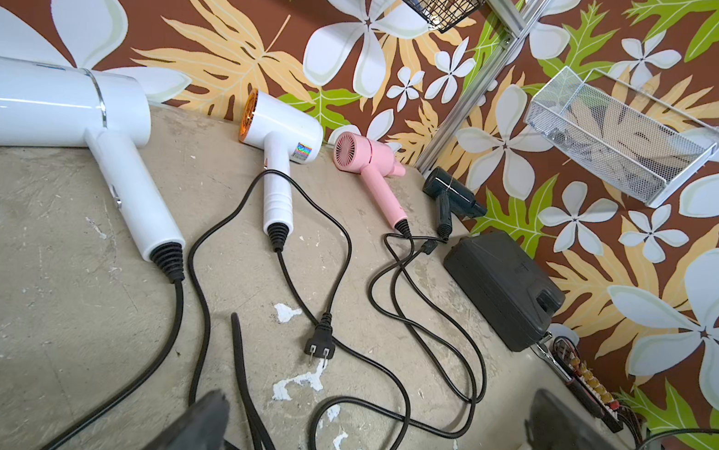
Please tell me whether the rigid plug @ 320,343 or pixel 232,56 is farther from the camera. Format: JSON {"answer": "pixel 232,56"}
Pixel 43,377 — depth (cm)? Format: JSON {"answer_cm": 19.9}
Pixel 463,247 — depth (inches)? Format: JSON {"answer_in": 20.6}
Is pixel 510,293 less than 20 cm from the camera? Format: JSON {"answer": false}
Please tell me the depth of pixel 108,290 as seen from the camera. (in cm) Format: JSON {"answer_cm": 25.1}
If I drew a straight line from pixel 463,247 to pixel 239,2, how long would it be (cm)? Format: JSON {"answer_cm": 47.9}
